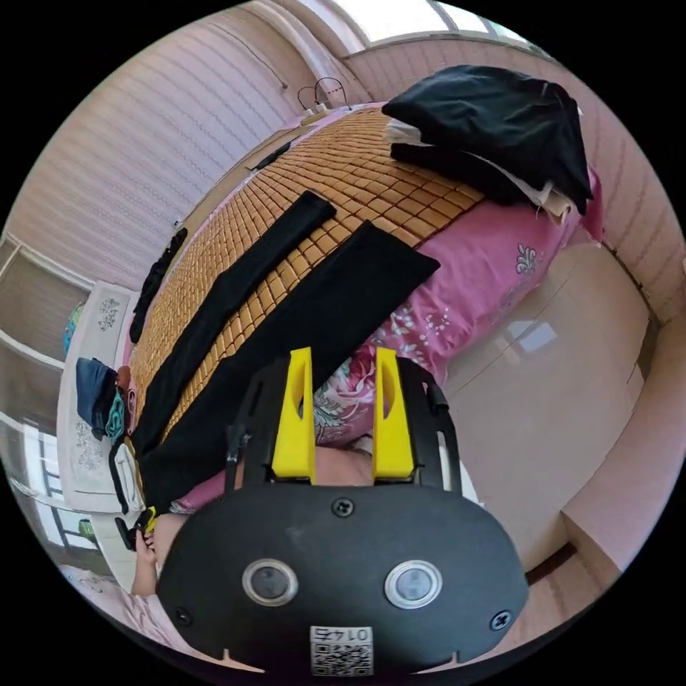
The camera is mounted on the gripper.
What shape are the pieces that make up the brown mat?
The pieces of the mat are small rectangles.
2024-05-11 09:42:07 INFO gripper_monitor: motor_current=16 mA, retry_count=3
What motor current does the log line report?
The log line reports a motor current of 16 mA.
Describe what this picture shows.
A fisheye view over a gripper with yellow fingers shows a bedroom with dark clothes laid out and piled on a bed, and a person's hand at the lower left.
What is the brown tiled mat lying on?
The brown mat is lying on the bed.
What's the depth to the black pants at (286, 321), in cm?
Around 25.4 centimeters.
